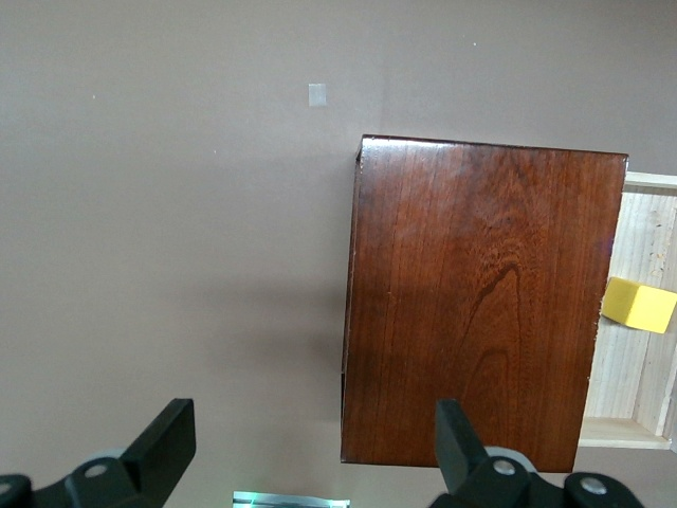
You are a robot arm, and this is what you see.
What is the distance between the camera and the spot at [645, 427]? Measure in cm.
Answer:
~51.4 centimeters
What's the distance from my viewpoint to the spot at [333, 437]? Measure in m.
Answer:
~0.665 meters
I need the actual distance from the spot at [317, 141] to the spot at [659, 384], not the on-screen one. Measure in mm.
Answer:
~541 millimeters
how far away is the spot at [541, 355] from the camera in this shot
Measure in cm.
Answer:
~42.0 centimeters
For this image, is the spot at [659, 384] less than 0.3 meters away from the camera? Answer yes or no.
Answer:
No
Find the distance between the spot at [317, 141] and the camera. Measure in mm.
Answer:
~586 millimeters
